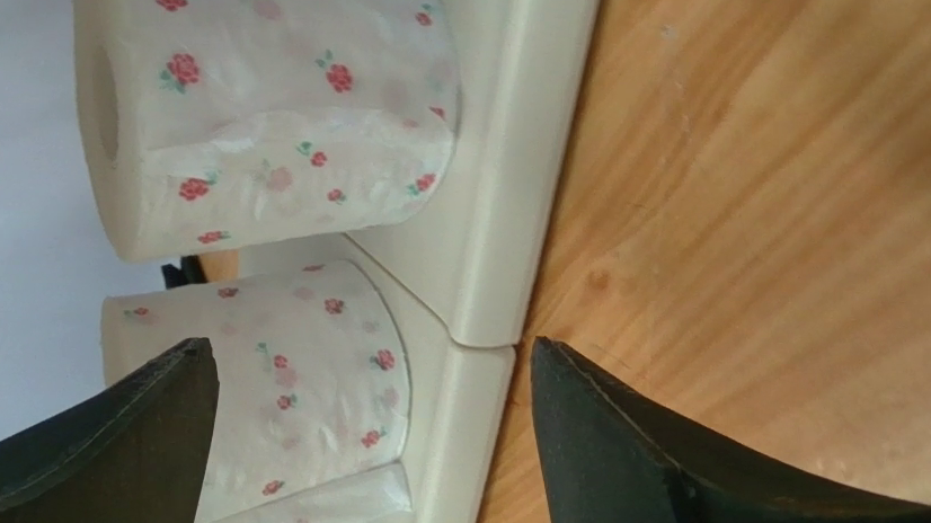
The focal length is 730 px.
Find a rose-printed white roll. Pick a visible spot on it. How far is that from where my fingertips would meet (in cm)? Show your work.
Where the fingertips would meet: pixel (370, 355), depth ≈ 14.9 cm
Rose-printed white roll: pixel (269, 61), depth ≈ 23.3 cm
Forward = object depth − fingertip depth = 23.3 − 14.9 = 8.4 cm
Right of the fingertips ≈ -3.2 cm
Down from the fingertips ≈ -8.5 cm
Distance = √(forward² + right² + down²) = √(8.4² + (-3.2)² + (-8.5)²) = 12.4 cm
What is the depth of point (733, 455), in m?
0.084
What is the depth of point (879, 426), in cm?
17.6
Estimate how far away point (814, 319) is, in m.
0.186
